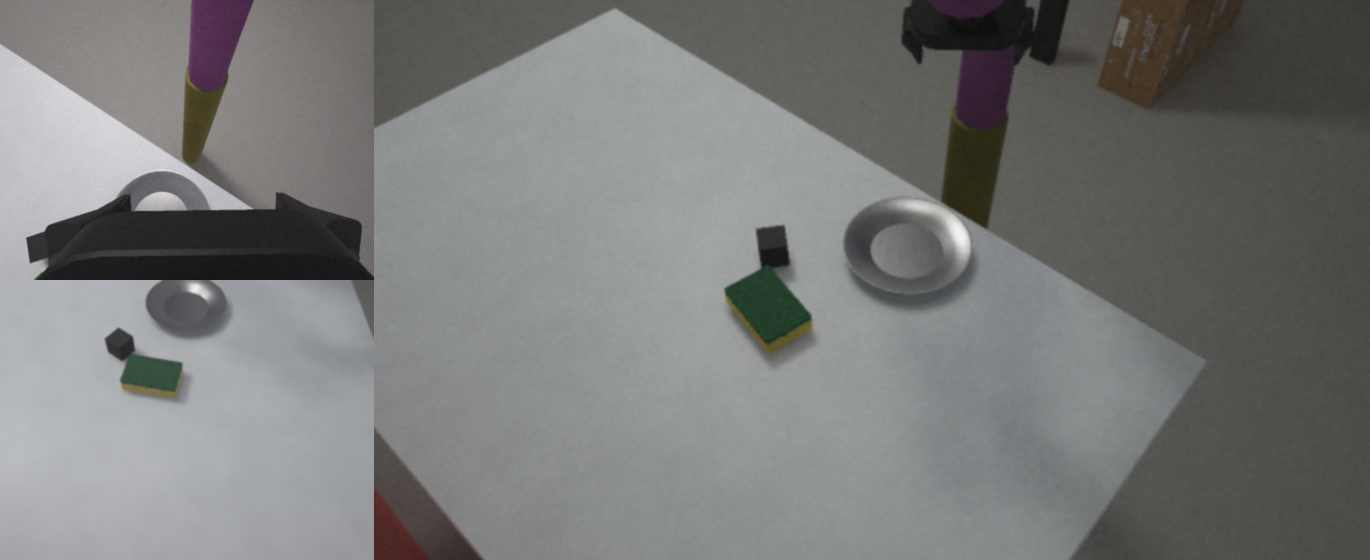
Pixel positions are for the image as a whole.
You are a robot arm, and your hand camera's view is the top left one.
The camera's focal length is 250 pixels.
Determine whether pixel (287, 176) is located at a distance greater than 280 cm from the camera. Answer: No.
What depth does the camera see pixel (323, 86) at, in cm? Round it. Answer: About 134 cm from the camera.
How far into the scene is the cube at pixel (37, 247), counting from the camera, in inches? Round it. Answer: Close to 16 in.
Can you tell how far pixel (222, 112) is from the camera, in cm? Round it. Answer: Somewhere near 127 cm.
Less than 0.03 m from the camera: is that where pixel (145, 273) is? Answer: No.
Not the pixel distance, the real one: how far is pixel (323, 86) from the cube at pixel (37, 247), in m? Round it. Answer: The distance is about 1.44 m.
